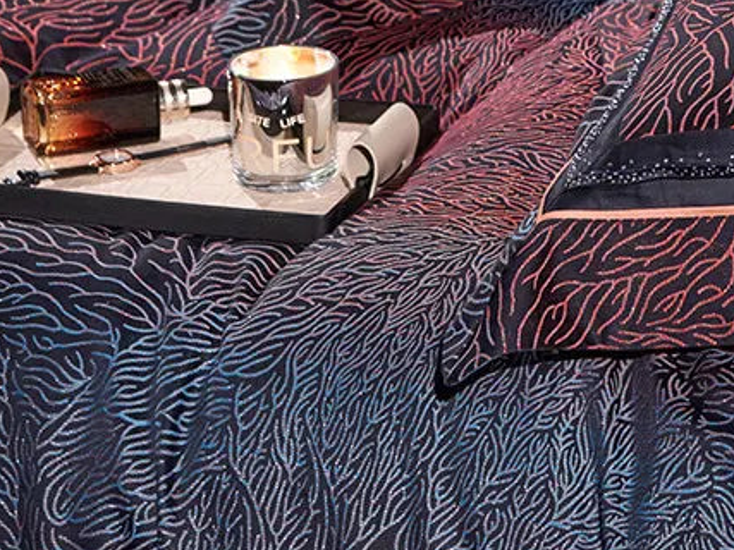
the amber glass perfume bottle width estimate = 0.05 m
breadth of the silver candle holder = 0.06 m
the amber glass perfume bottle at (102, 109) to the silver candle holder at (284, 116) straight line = 0.13 m
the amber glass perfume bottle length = 0.12 m
